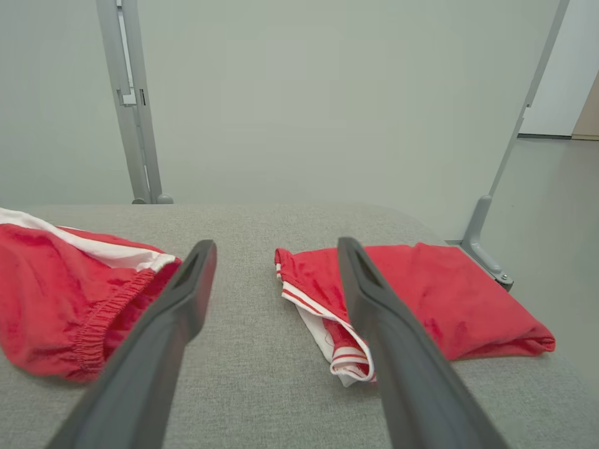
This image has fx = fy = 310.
What distance is the garment near x=24, y=287 from the camera at? Roughly is fine. -> The garment near x=24, y=287 has a depth from the camera of 0.22m.
hey which is further back, the spot at x=475, y=294 or the spot at x=509, y=241 -> For the spot at x=475, y=294 versus the spot at x=509, y=241, the deeper object is the spot at x=509, y=241.
I'm trying to figure out how much farther back the spot at x=566, y=191 is than the spot at x=153, y=231. Any idea? Roughly is fine. -> Measured from the camera, the spot at x=566, y=191 sits behind the spot at x=153, y=231 by 1.67m.
Let me know the depth of the spot at x=225, y=125. Roughly is fine. -> The distance from the camera to the spot at x=225, y=125 comes out to 0.73m.
Is the spot at x=410, y=381 further back in the scene than the spot at x=393, y=167? -> Nope
I need the actual distance from the garment near x=24, y=287 to the spot at x=566, y=191, not the on-screen one. Roughly is fine. -> From the garment near x=24, y=287 to the spot at x=566, y=191 it is 2.64m.
I'd like to know the distance between the spot at x=225, y=125 and the spot at x=475, y=294. Roughly is fine. -> distance from the spot at x=225, y=125 to the spot at x=475, y=294 is roughly 0.62m
